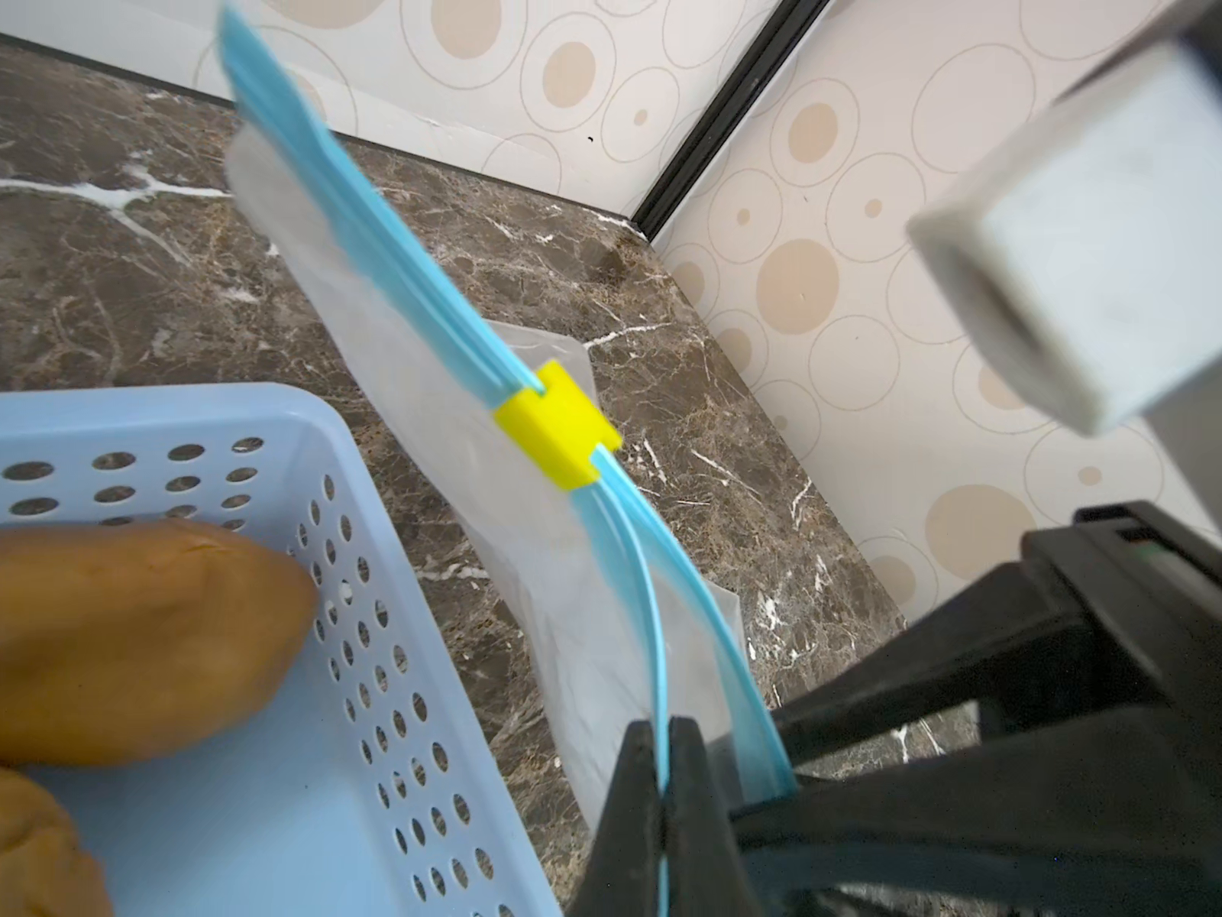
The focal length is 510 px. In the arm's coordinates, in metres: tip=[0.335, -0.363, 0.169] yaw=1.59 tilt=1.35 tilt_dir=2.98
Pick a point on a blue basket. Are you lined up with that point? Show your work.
Blue basket: at (341, 807)
Spot straight below the gripper: (464, 842)
Error right in the picture ≈ -0.022 m
Error up in the picture ≈ 0.016 m
Picture right, in the arm's axes = (cos(yaw), sin(yaw)) = (cos(1.59), sin(1.59)) = (-0.019, 1.000)
Picture up, in the arm's axes = (-sin(yaw), cos(yaw)) = (-1.000, -0.019)
Move = error right · picture right + error up · picture up = -0.022 · (-0.019, 1.000) + 0.016 · (-1.000, -0.019) = (-0.016, -0.022) m
Goal = tip + move = (0.335, -0.363) + (-0.016, -0.022) = (0.319, -0.385) m
Length of the move = √((-0.016)² + (-0.022)²) = 0.027 m
Lined up (within 0.02 m)? 0.027 ≥ 0.02, so no
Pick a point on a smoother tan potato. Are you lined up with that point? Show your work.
Smoother tan potato: at (117, 638)
Spot straight below the gripper: (464, 842)
Error right in the picture ≈ -0.095 m
Error up in the picture ≈ 0.029 m
Picture right, in the arm's axes = (cos(yaw), sin(yaw)) = (cos(1.59), sin(1.59)) = (-0.019, 1.000)
Picture up, in the arm's axes = (-sin(yaw), cos(yaw)) = (-1.000, -0.019)
Move = error right · picture right + error up · picture up = -0.095 · (-0.019, 1.000) + 0.029 · (-1.000, -0.019) = (-0.027, -0.096) m
Goal = tip + move = (0.335, -0.363) + (-0.027, -0.096) = (0.308, -0.459) m
Length of the move = √((-0.027)² + (-0.096)²) = 0.100 m
Lined up (within 0.02 m)? 0.100 ≥ 0.02, so no
